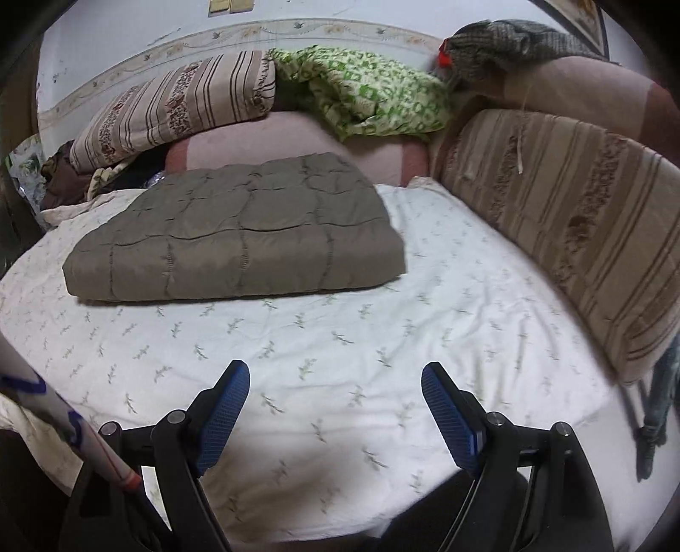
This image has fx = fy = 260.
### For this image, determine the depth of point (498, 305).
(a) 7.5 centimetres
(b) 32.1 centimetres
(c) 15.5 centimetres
b

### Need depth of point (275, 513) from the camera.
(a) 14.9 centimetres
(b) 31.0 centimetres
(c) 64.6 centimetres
a

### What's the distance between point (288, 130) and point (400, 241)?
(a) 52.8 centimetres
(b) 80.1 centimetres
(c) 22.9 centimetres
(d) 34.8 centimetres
a

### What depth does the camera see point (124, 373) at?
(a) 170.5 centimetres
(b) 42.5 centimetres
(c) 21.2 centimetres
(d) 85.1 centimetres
c

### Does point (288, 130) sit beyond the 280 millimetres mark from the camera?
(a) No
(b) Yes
b

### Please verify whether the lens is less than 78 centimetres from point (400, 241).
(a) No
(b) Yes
b

